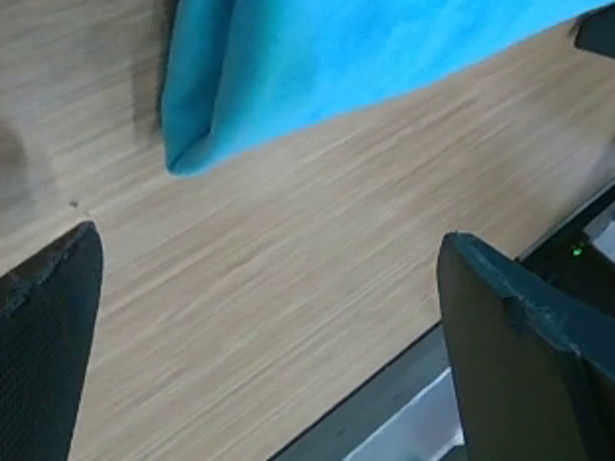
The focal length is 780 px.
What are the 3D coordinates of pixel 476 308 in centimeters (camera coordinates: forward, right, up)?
(12.2, 2.6, -1.2)

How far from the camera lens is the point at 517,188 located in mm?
414

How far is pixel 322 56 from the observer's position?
0.159 metres

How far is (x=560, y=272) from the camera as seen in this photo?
57.3 centimetres

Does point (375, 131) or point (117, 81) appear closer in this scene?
point (117, 81)

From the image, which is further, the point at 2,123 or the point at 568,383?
the point at 2,123

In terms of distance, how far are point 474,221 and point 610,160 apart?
202 millimetres

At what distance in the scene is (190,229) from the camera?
20.2cm

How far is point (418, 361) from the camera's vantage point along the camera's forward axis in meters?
0.528

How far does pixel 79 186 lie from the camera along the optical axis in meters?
0.158

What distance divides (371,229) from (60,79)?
182 millimetres

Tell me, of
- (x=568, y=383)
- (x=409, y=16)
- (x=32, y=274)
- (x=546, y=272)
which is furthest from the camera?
(x=546, y=272)

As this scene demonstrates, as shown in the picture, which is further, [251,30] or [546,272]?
[546,272]

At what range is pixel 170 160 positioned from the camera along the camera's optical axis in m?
0.166

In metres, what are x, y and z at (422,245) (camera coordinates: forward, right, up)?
(0.362, 0.053, -0.006)

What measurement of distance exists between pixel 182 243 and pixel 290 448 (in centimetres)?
26.7

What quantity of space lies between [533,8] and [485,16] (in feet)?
0.078

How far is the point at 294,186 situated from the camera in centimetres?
22.8

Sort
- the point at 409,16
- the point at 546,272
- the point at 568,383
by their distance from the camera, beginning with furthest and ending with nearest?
the point at 546,272
the point at 409,16
the point at 568,383

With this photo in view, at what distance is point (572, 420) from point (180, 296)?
0.505ft

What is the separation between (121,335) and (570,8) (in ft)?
0.538

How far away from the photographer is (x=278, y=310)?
0.947ft

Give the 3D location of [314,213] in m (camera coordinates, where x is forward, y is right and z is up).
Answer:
(0.251, 0.002, 0.006)
